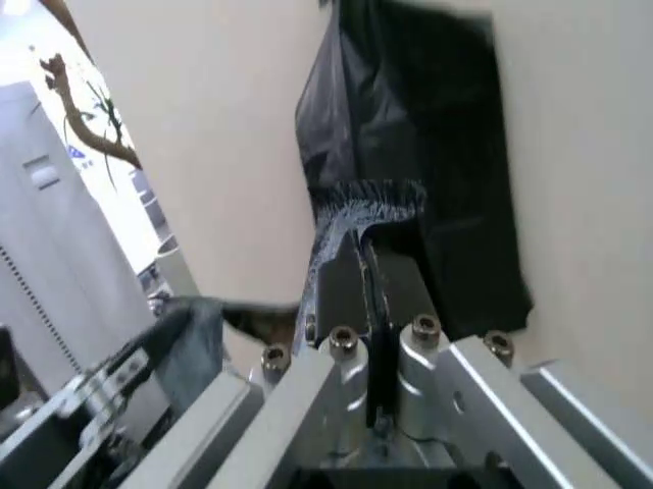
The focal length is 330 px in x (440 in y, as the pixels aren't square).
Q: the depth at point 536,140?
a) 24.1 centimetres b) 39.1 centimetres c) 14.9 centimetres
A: b) 39.1 centimetres
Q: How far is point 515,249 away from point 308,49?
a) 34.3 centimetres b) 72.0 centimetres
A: a) 34.3 centimetres
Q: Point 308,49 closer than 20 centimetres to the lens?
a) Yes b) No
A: b) No
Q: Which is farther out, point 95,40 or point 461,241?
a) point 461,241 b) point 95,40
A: b) point 95,40
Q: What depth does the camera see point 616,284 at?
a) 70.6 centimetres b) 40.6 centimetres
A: b) 40.6 centimetres
